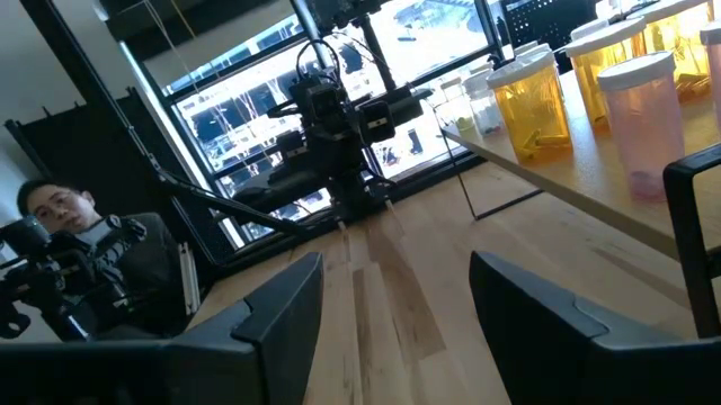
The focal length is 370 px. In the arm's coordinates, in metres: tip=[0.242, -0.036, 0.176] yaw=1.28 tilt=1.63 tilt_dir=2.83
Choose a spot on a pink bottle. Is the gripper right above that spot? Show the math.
Pink bottle: at (637, 82)
Where the gripper would land: below the image
Gap right in the image ≈ 0.114 m
Gap up in the image ≈ 0.058 m
Image right, in the arm's axes = (cos(yaw), sin(yaw)) = (cos(1.28), sin(1.28)) = (0.287, 0.958)
Image up, in the arm's axes = (-sin(yaw), cos(yaw)) = (-0.958, 0.287)
Move = gap right * image right + gap up * image up = 0.114 * (0.287, 0.958) + 0.058 * (-0.958, 0.287) = (-0.023, 0.126) m
Goal = tip + move = (0.242, -0.036) + (-0.023, 0.126) = (0.219, 0.090) m
Length of the move = sqrt((-0.023)^2 + 0.126^2) = 0.128 m
Lined up (within 0.02 m)? 0.128 >= 0.02, so no
